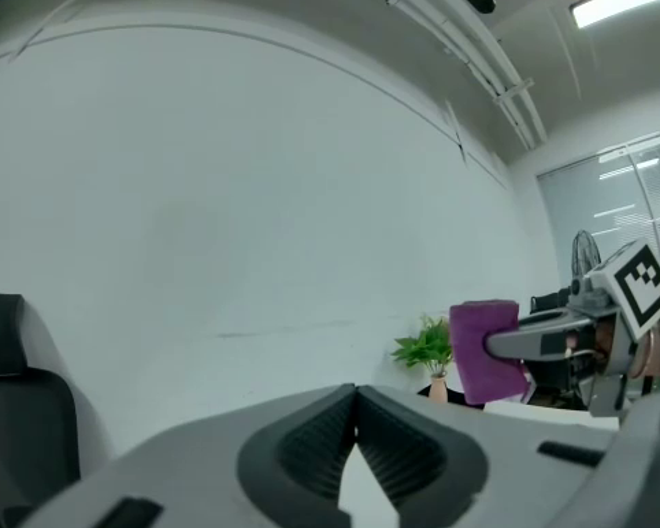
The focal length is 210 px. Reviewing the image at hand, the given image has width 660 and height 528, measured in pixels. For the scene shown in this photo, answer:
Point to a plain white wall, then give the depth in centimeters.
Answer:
[195,205], 43.1 centimeters

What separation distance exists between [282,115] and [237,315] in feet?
1.96

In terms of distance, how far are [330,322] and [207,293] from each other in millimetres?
292

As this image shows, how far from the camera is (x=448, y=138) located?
112.9 cm

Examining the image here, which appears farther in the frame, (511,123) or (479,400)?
(511,123)

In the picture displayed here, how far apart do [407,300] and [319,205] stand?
409mm

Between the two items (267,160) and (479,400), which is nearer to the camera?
(479,400)

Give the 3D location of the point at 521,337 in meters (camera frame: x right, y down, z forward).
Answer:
(0.160, 0.060, 0.124)

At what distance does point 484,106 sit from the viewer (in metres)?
1.70

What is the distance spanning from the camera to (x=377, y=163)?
0.72 m

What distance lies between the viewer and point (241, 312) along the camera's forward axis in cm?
42.8

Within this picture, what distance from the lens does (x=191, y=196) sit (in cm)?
43.0

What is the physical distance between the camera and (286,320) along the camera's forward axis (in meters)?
0.47

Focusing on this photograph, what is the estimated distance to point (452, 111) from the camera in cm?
128.0

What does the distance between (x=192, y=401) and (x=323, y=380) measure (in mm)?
300

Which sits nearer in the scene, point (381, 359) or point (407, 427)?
point (407, 427)

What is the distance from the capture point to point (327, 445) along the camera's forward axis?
0.235 feet

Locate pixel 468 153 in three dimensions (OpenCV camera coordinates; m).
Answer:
(1.010, -0.863, 1.260)
